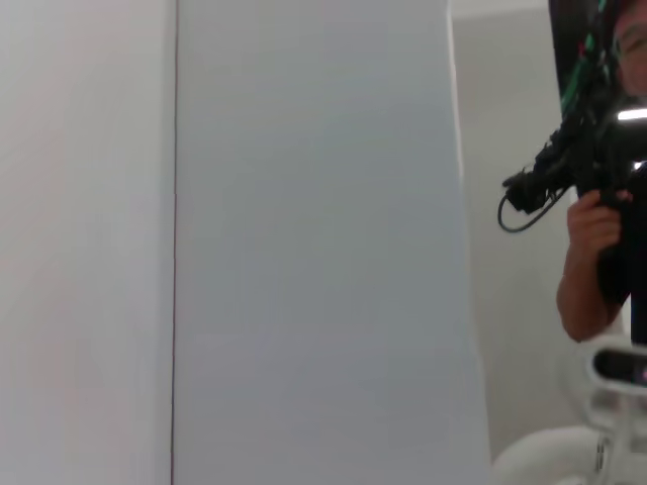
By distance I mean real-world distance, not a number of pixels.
Between the spot at <456, 408> and the spot at <40, 343>, the distance is 43.6 cm.
In this photo, of the spot at <456, 408> and the spot at <40, 343>, the one closer to the camera is the spot at <40, 343>.
Of the spot at <538, 50> and the spot at <265, 435>, the camera is farther from the spot at <538, 50>.
